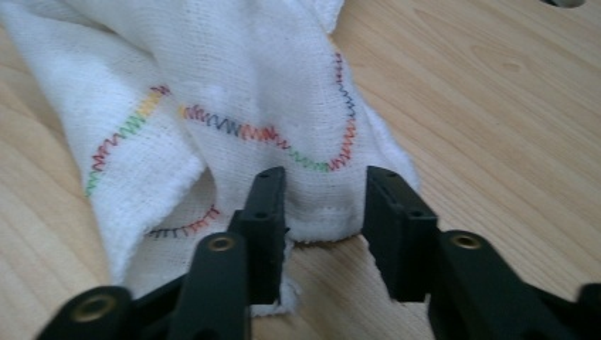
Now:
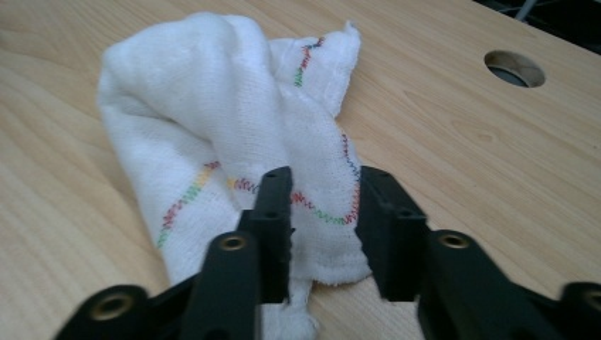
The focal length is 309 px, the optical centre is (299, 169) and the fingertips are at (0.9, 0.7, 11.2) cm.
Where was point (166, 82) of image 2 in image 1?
out of view
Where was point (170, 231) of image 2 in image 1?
[102, 175]
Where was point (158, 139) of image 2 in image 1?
[84, 53]
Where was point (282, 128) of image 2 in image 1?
[251, 36]
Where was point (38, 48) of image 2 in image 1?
out of view
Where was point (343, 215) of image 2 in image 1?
[328, 159]
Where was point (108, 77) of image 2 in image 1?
out of view
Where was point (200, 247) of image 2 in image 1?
[143, 196]
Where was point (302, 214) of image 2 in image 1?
[273, 156]
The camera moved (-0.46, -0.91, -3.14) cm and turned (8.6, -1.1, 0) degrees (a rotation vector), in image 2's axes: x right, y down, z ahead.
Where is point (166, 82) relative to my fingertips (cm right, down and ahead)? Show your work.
In image 1: out of view, so can't triangulate
Estimated depth ≈ 13.5 cm
Right of the camera = (x - centre x) × depth / focal length = (166 - 299) × 13.5 / 309 = -5.8 cm
Down from the camera = (y - centre y) × depth / focal length = (82 - 169) × 13.5 / 309 = -3.8 cm
From the fingertips = (right, down, depth) - fingertips = (-5.8, -3.8, 13.5) - (0.9, 0.7, 11.2) = (-6.7, -4.5, 2.3) cm
If I closed now, would that point be between the fingertips? no
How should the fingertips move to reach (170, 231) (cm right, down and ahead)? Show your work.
In image 1: (102, 175)
Lens distortion: small
Corrected for the turn = (102, 175) rotated by (-8.6, 1.1, 0) degrees = (108, 222)
Disparity in x = 108 - 170 = -62 px
Pixels from centre = 108 - 299 = -191 px
Depth = (focal length × move right - pixels from centre × move ahead) / disparity = (309 × (-0.46) - (-191) × (-3.14)) / (-62) = (-142.14 - 599.74) / (-62) = -741.88 / (-62) = 12.0 cm
Right of the camera = (x - centre x) × depth / focal length = (170 - 299) × 12.0 / 309 = -5.0 cm
Down from the camera = (y - centre y) × depth / focal length = (231 - 169) × 12.0 / 309 = 2.4 cm
From the fingertips = (right, down, depth) - fingertips = (-5.0, 2.4, 12.0) - (0.9, 0.7, 11.2) = (-5.9, 1.7, 0.8) cm
If I closed now, would that point be between the fingertips? no
